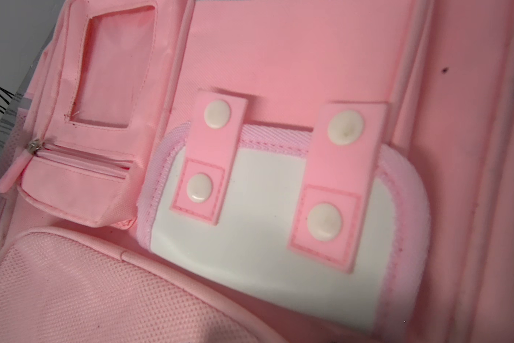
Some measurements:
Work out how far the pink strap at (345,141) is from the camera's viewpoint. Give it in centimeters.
9.1
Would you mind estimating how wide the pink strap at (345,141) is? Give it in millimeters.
24
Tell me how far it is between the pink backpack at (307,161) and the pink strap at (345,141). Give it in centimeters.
1.6
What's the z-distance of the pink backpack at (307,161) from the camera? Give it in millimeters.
97
